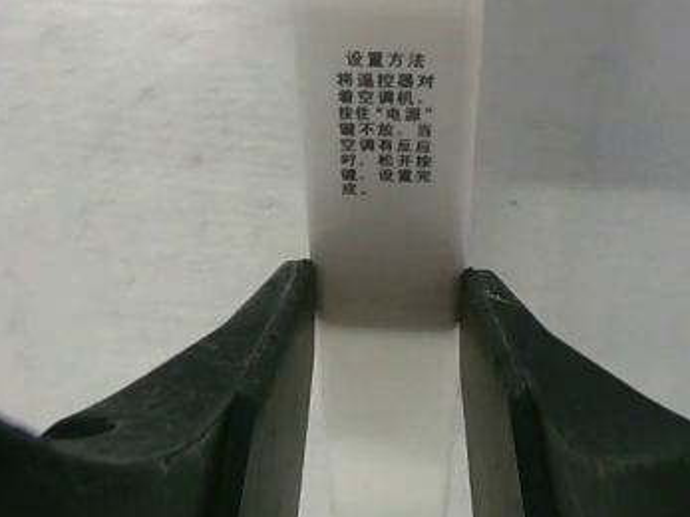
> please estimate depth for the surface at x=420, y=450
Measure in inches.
6.9
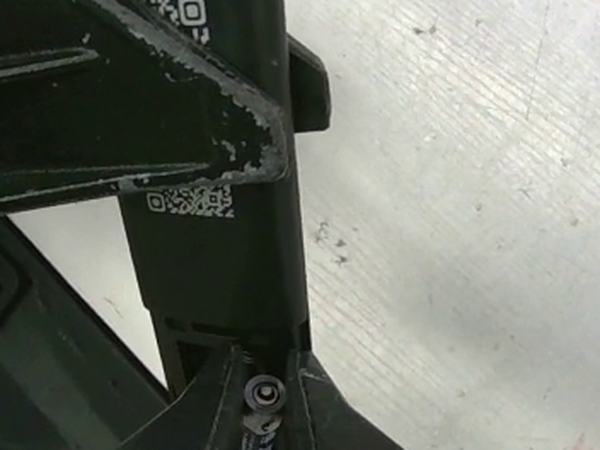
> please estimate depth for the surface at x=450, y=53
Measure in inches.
12.0
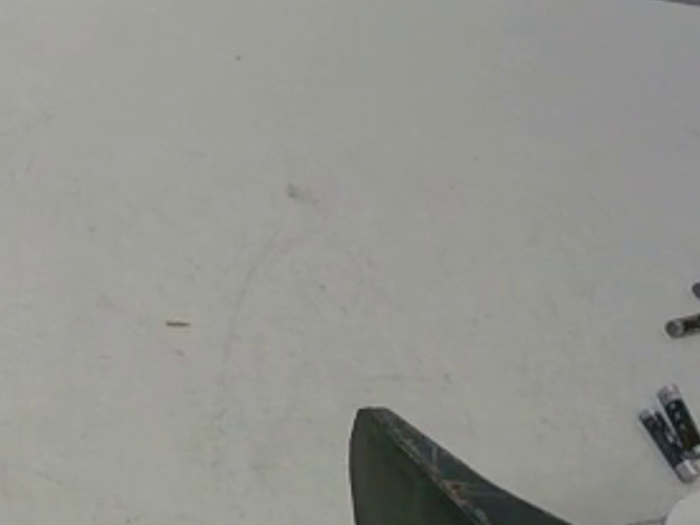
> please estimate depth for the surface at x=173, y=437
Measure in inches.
17.5
